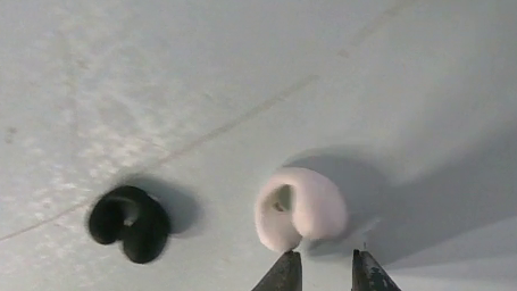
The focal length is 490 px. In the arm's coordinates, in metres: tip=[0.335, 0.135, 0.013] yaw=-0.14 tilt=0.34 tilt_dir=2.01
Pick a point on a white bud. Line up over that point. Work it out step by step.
White bud: pixel (320, 206)
Spot straight below the gripper: (327, 255)
Gap right in the picture ≈ 0.000 m
Gap up in the picture ≈ 0.022 m
Picture right, in the arm's axes = (cos(yaw), sin(yaw)) = (cos(-0.14), sin(-0.14)) = (0.990, -0.140)
Picture up, in the arm's axes = (-sin(yaw), cos(yaw)) = (0.140, 0.990)
Move = gap right · picture right + gap up · picture up = 0.000 · (0.990, -0.140) + 0.022 · (0.140, 0.990) = (0.003, 0.022) m
Target = tip + move = (0.335, 0.135) + (0.003, 0.022) = (0.338, 0.157) m
Distance to move = √(0.003² + 0.022²) = 0.022 m
Lined up before moving (within 0.02 m)? 0.022 ≥ 0.02, so no
